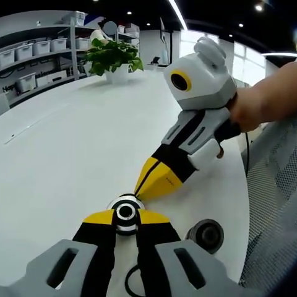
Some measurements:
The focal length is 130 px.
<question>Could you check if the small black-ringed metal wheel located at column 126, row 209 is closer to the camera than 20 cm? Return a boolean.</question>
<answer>True</answer>
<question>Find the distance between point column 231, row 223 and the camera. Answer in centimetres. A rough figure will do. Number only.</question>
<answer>13</answer>
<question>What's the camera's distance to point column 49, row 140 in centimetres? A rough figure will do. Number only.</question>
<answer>23</answer>
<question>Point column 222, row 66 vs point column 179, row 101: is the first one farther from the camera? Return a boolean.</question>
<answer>False</answer>
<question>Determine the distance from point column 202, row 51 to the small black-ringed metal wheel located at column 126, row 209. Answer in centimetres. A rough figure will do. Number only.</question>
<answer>18</answer>
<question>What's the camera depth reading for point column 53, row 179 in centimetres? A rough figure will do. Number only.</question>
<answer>16</answer>
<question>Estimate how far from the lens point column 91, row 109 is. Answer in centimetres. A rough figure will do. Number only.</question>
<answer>37</answer>
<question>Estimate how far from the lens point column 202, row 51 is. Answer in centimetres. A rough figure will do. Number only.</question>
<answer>10</answer>
